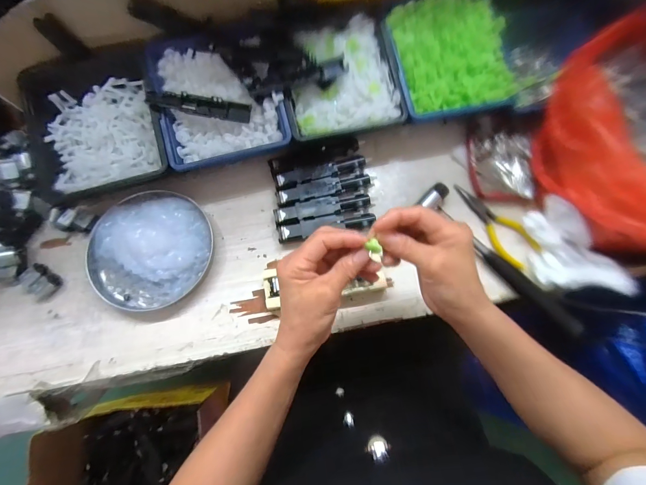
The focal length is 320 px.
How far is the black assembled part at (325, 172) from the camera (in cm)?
42.0
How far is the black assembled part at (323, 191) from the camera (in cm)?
41.3
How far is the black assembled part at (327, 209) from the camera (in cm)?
40.5
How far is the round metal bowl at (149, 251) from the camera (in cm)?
38.3
